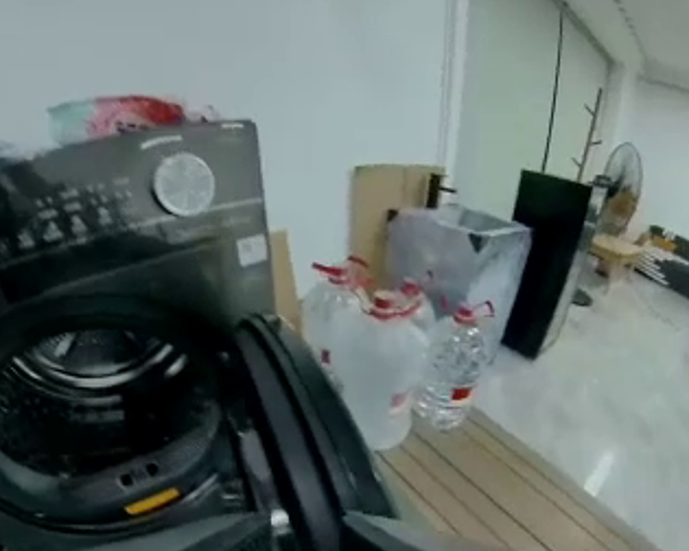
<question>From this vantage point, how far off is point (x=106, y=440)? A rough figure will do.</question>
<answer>Approx. 42cm</answer>
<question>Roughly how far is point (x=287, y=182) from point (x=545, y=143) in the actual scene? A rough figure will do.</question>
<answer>Approx. 260cm</answer>
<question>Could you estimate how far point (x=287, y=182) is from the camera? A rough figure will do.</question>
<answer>Approx. 124cm</answer>
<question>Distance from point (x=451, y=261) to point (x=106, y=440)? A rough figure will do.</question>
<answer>Approx. 130cm</answer>
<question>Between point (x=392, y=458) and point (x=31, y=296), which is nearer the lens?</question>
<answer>Point (x=31, y=296)</answer>
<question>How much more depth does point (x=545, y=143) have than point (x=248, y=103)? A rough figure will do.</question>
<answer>Approx. 168cm</answer>
